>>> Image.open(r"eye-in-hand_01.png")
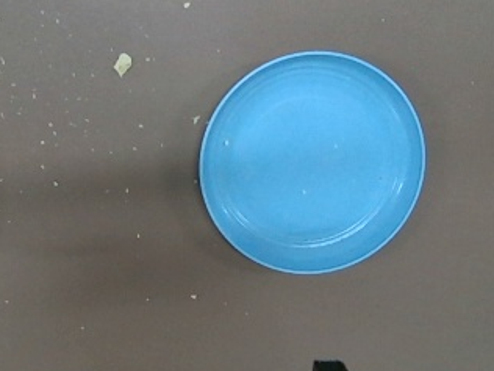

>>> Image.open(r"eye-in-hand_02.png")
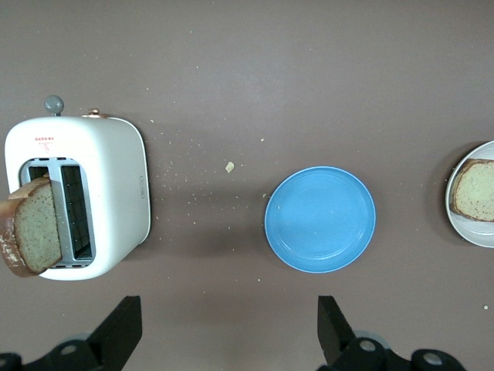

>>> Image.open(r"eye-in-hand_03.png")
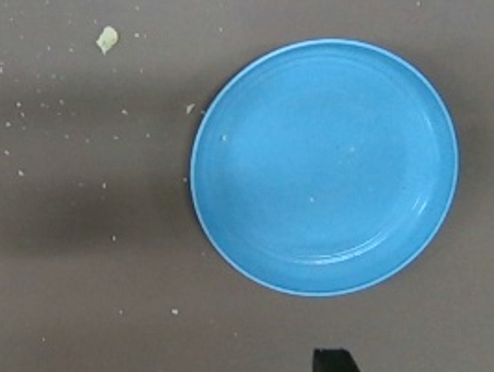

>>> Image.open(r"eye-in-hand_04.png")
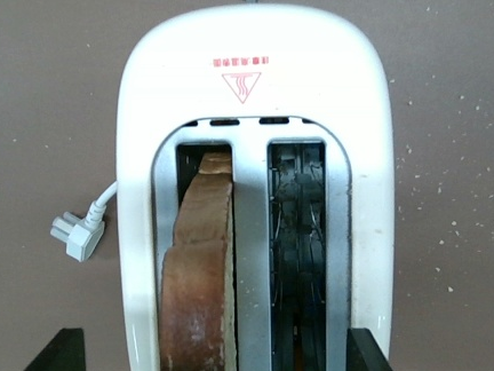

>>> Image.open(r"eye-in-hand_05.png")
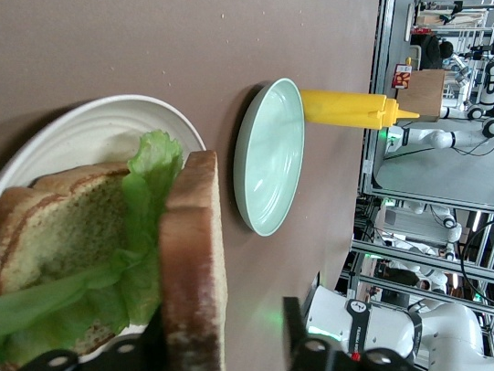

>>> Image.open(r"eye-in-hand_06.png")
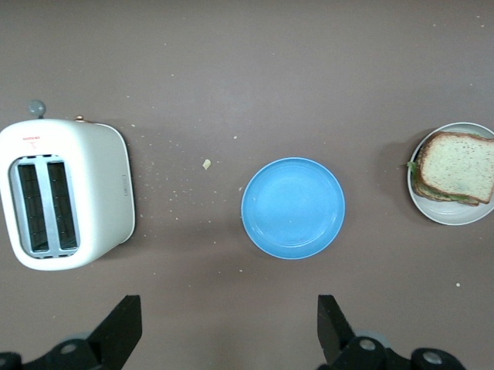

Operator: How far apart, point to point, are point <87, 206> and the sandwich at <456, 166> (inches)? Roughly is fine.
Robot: The sandwich at <456, 166> lies at a distance from point <87, 206> of about 24 in.
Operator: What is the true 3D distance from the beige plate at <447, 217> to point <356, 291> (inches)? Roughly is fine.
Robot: Going straight from the beige plate at <447, 217> to point <356, 291> covers 9 in.
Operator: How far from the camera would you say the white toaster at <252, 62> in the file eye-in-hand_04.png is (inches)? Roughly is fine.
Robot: The depth of the white toaster at <252, 62> in the file eye-in-hand_04.png is 7 in.
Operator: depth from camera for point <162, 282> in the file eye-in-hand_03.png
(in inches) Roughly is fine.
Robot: The depth at point <162, 282> in the file eye-in-hand_03.png is 23 in.
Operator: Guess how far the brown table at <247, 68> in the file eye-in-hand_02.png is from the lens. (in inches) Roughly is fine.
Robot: The distance from the camera to the brown table at <247, 68> in the file eye-in-hand_02.png comes out to 20 in.
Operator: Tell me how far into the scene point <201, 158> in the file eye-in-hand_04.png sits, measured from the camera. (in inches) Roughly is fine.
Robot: From the lens, point <201, 158> in the file eye-in-hand_04.png is about 8 in away.
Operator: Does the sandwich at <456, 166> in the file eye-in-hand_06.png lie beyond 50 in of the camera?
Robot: no
